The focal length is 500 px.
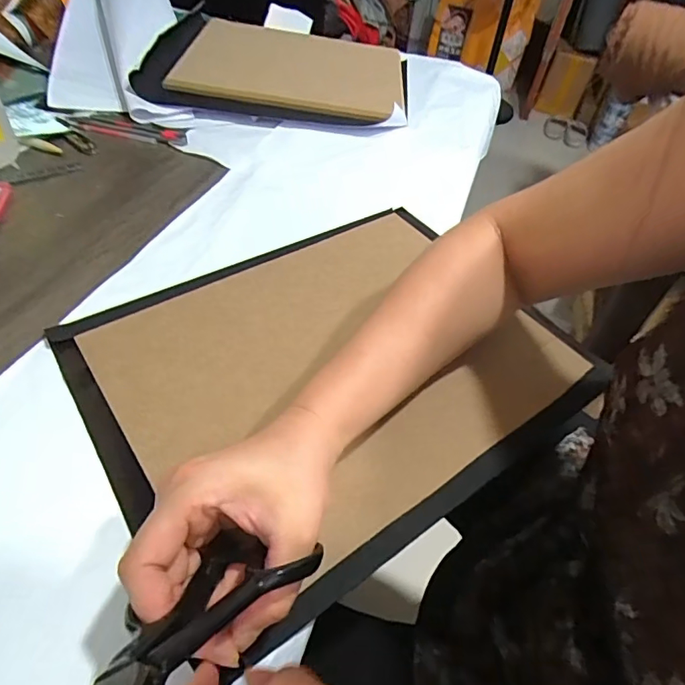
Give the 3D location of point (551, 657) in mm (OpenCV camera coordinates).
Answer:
(150, 226, 360)

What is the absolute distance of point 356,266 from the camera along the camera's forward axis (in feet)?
1.558

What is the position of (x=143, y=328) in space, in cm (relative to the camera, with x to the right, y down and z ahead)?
(-15.8, -1.1, 39.7)

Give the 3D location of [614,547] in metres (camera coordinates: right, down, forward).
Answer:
(0.142, 0.108, 0.262)

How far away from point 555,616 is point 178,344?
0.352 m

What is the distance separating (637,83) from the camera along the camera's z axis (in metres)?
0.793

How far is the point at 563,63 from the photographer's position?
2.126 m

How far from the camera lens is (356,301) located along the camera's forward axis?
0.443 meters

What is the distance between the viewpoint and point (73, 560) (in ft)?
0.924

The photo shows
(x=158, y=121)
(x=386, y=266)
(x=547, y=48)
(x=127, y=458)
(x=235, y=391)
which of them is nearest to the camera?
(x=127, y=458)

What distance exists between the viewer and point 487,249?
36.0 cm

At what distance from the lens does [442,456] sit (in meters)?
0.346

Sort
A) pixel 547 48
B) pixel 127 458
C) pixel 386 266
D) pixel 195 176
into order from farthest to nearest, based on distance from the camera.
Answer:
pixel 547 48 > pixel 195 176 > pixel 386 266 > pixel 127 458

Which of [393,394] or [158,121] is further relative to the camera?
[158,121]

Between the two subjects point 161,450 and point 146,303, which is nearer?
point 161,450

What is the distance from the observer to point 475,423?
1.202ft

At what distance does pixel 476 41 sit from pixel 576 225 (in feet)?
7.167

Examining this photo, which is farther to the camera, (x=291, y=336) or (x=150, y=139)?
(x=150, y=139)

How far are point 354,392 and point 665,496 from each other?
0.166 m

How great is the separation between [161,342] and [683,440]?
0.343 metres

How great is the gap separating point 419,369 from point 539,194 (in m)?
0.150

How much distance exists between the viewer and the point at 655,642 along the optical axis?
8.94 inches
